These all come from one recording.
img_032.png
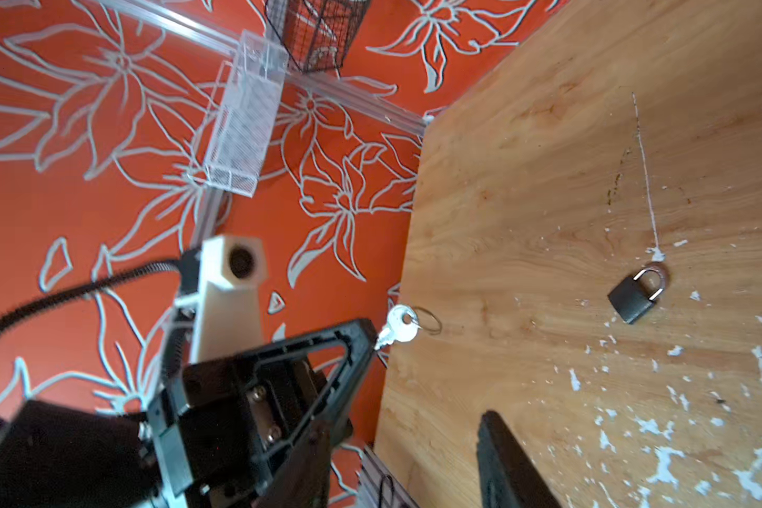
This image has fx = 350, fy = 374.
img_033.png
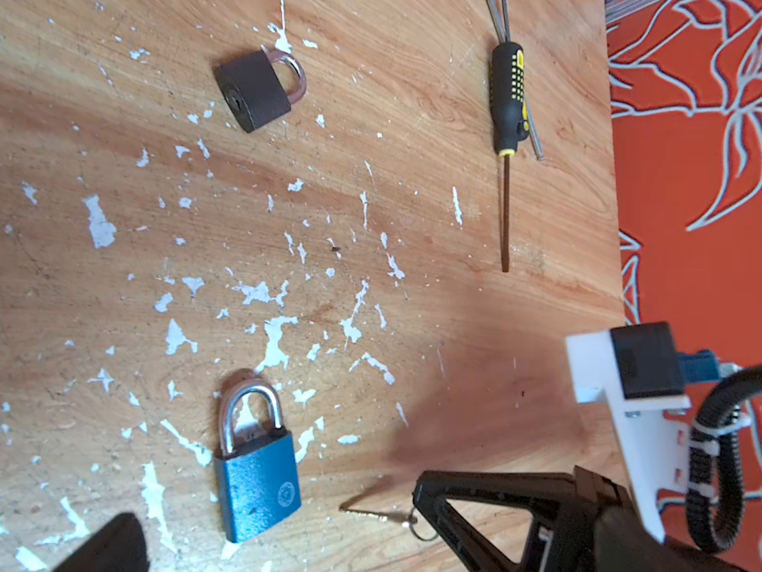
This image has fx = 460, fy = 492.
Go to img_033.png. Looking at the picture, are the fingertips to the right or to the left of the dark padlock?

right

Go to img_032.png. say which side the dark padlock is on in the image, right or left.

right

